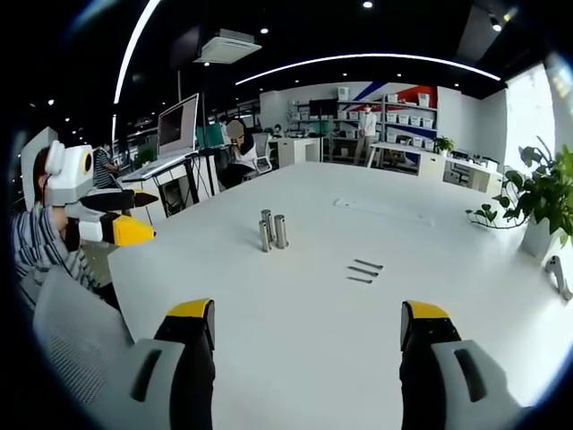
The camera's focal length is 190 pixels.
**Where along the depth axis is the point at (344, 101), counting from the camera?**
The point at (344, 101) appears at a camera distance of 468.5 centimeters.

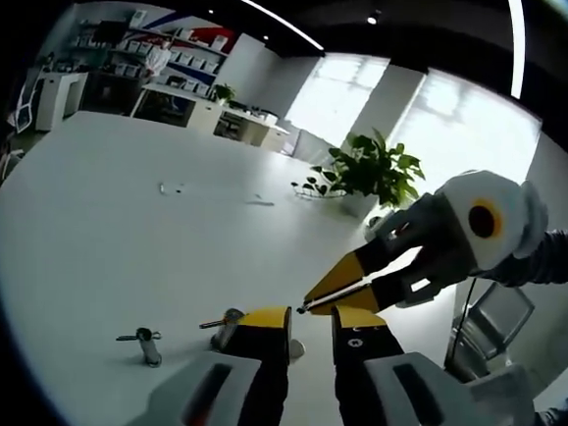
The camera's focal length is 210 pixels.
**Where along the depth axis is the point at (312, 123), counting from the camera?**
The point at (312, 123) appears at a camera distance of 354.6 centimeters.

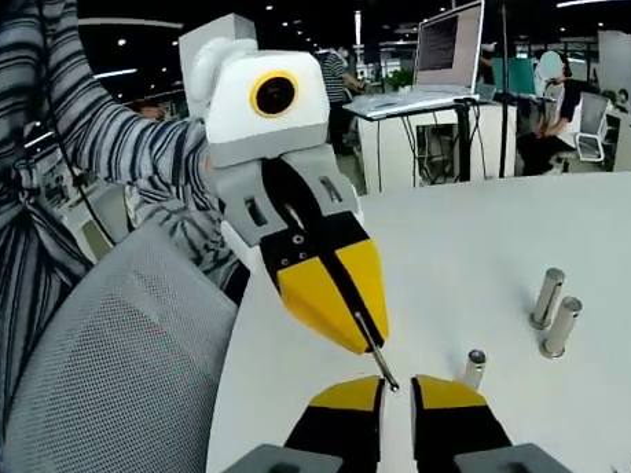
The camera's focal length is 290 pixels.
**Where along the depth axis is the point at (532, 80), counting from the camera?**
The point at (532, 80) appears at a camera distance of 118.0 centimeters.

